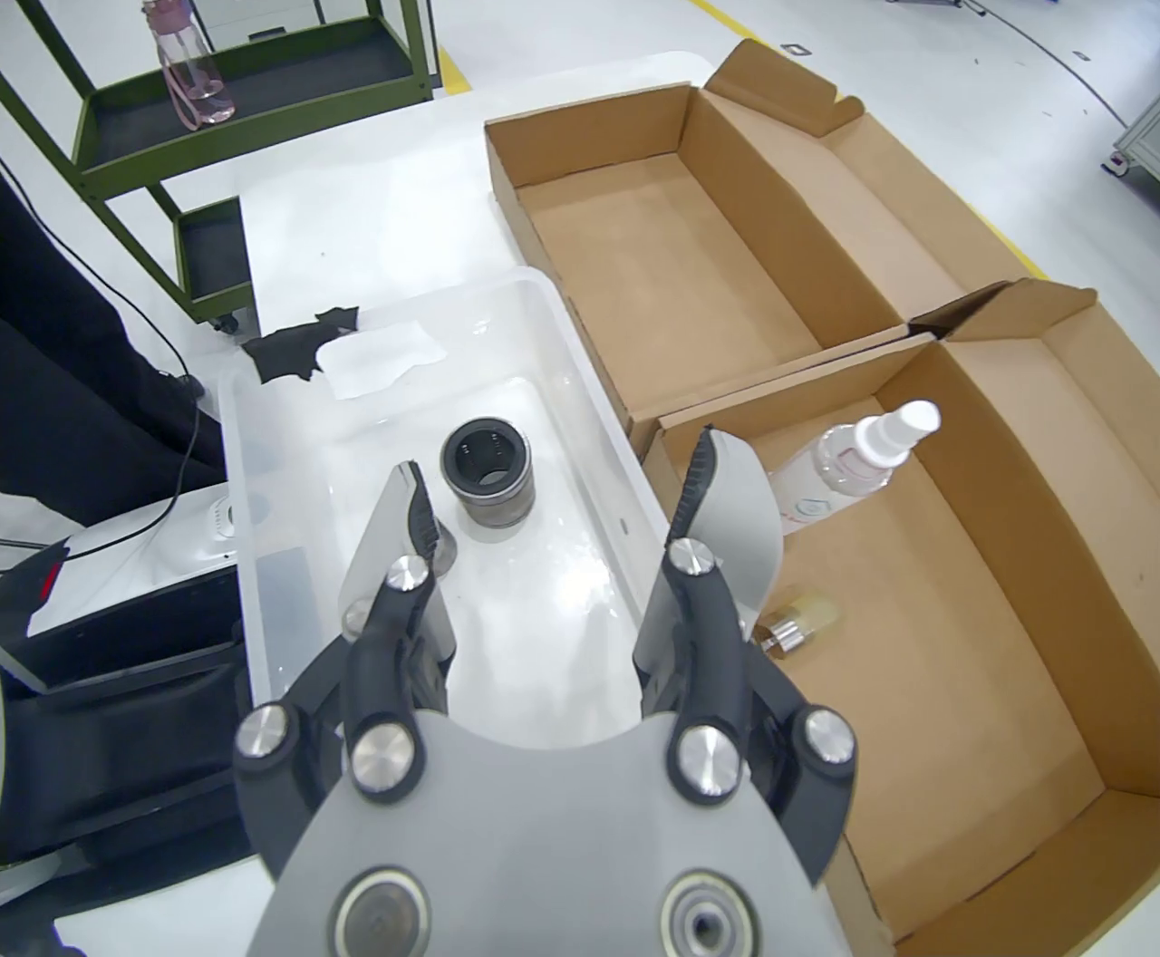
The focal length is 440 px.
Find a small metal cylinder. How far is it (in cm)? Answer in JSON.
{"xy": [485, 459], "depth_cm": 27.9}
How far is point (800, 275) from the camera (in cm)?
34.9
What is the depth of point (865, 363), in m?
0.273
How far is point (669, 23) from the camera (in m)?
1.892
